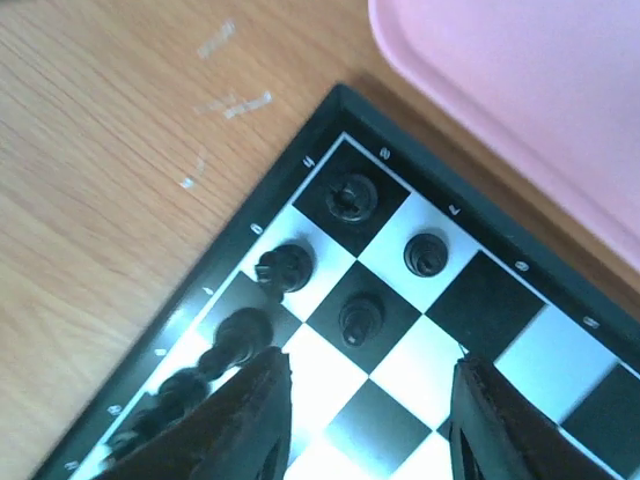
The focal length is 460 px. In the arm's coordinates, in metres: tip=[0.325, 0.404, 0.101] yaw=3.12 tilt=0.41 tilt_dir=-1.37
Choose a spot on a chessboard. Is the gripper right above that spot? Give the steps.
Chessboard: pixel (500, 298)
Going straight down, the gripper lands at: (396, 297)
Offset right in the picture ~ 0.038 m
Offset up in the picture ~ 0.000 m
Picture right, in the arm's axes = (cos(yaw), sin(yaw)) = (cos(3.12), sin(3.12)) = (-1.000, 0.022)
Picture up, in the arm's axes = (-sin(yaw), cos(yaw)) = (-0.022, -1.000)
Move = offset right * picture right + offset up * picture up = 0.038 * (-1.000, 0.022) + 0.000 * (-0.022, -1.000) = (-0.038, 0.001) m
Goal = tip + move = (0.325, 0.404) + (-0.038, 0.001) = (0.287, 0.405) m
Distance to move = sqrt((-0.038)**2 + 0.001**2) = 0.038 m
Lined up (within 0.02 m)? 0.038 >= 0.02, so no
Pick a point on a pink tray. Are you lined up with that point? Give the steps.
Pink tray: pixel (585, 53)
Going straight down, the gripper lands at: (396, 297)
Offset right in the picture ~ 0.069 m
Offset up in the picture ~ 0.091 m
Picture right, in the arm's axes = (cos(yaw), sin(yaw)) = (cos(3.12), sin(3.12)) = (-1.000, 0.022)
Picture up, in the arm's axes = (-sin(yaw), cos(yaw)) = (-0.022, -1.000)
Move = offset right * picture right + offset up * picture up = 0.069 * (-1.000, 0.022) + 0.091 * (-0.022, -1.000) = (-0.071, -0.089) m
Goal = tip + move = (0.325, 0.404) + (-0.071, -0.089) = (0.254, 0.315) m
Distance to move = sqrt((-0.071)**2 + (-0.089)**2) = 0.114 m
Lined up (within 0.02 m)? 0.114 >= 0.02, so no
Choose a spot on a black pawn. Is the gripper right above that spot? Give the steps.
Black pawn: pixel (425, 252)
Going straight down, the gripper lands at: (396, 297)
Offset right in the picture ~ 0.011 m
Offset up in the picture ~ 0.017 m
Picture right, in the arm's axes = (cos(yaw), sin(yaw)) = (cos(3.12), sin(3.12)) = (-1.000, 0.022)
Picture up, in the arm's axes = (-sin(yaw), cos(yaw)) = (-0.022, -1.000)
Move = offset right * picture right + offset up * picture up = 0.011 * (-1.000, 0.022) + 0.017 * (-0.022, -1.000) = (-0.011, -0.017) m
Goal = tip + move = (0.325, 0.404) + (-0.011, -0.017) = (0.314, 0.387) m
Distance to move = sqrt((-0.011)**2 + (-0.017)**2) = 0.02025 m
Lined up (within 0.02 m)? 0.02025 >= 0.02, so no
